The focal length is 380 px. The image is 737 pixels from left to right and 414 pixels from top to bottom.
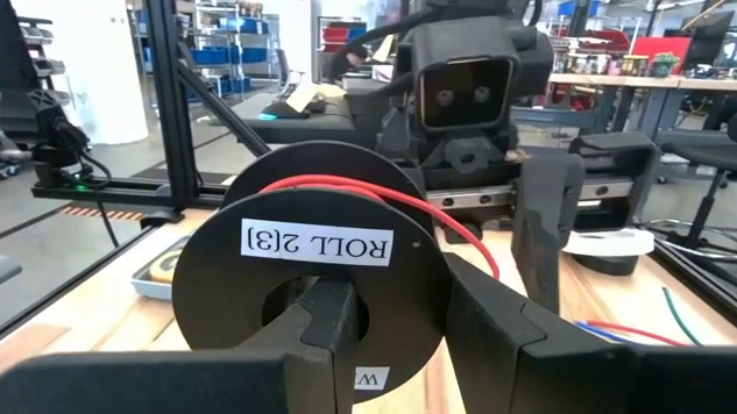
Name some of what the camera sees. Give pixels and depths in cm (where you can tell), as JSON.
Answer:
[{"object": "thin red cord", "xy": [347, 186]}, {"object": "black spool", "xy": [317, 248], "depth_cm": 8.6}]

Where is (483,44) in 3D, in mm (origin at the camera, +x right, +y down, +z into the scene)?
(56, -79, 183)

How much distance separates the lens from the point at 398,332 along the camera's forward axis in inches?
3.77

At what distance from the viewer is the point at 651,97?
2.23 m

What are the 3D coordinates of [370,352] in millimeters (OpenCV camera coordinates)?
(1, 38, 98)

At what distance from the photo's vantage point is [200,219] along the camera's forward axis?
0.60 metres

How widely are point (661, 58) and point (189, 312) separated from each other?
114.29 inches

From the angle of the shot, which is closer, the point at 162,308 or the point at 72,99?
the point at 162,308

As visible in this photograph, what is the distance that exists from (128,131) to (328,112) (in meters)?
3.46

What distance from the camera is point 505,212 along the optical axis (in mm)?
214

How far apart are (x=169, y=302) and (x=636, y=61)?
2.66 meters

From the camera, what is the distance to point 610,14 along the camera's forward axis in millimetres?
3656

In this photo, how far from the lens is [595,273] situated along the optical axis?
0.49 meters

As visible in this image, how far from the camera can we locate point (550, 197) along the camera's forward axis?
179mm

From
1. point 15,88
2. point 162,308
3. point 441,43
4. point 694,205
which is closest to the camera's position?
point 441,43

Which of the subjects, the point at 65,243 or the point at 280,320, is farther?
the point at 65,243

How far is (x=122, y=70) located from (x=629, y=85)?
157.96 inches

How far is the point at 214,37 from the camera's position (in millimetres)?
5248
